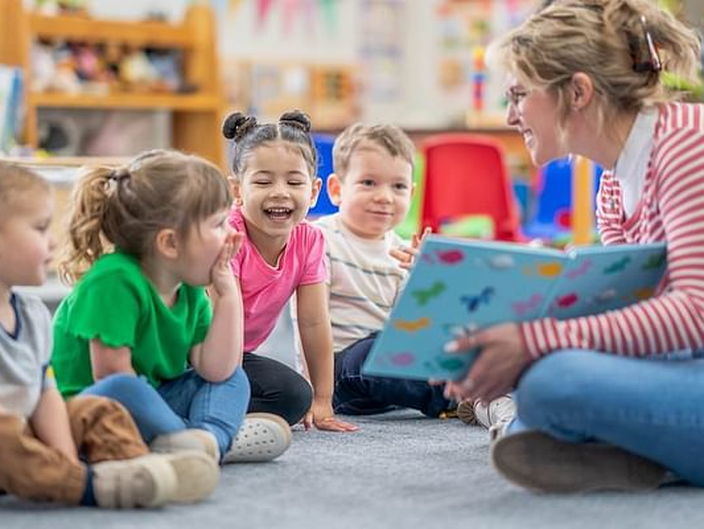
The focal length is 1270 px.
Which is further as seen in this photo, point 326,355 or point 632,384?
point 326,355

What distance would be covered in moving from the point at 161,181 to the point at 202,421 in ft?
1.04

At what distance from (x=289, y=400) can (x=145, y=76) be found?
3.30 metres

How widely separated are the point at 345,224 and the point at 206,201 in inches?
28.9

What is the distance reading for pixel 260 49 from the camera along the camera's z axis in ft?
20.5

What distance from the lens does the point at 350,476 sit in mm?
1624

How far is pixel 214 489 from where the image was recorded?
1.48 metres

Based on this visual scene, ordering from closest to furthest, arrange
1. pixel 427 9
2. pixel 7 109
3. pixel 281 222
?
1. pixel 281 222
2. pixel 7 109
3. pixel 427 9

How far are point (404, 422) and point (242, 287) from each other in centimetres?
38

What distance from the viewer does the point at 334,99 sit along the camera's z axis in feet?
21.3

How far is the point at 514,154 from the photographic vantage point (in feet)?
18.5

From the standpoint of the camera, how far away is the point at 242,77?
243 inches

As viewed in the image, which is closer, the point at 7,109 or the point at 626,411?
the point at 626,411

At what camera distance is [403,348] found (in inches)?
56.7

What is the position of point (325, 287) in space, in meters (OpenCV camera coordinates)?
(-0.04, 0.04, 2.15)

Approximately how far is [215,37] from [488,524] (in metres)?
4.08

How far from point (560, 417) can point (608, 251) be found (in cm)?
20

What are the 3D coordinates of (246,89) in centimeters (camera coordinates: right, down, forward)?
(-52, -85, 619)

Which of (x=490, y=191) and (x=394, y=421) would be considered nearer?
(x=394, y=421)

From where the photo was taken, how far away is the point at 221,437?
5.46 feet

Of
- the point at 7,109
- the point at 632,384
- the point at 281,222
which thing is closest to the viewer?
the point at 632,384

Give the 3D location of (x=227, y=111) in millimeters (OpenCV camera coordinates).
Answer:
(-555, -682, 5676)

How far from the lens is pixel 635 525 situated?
133cm
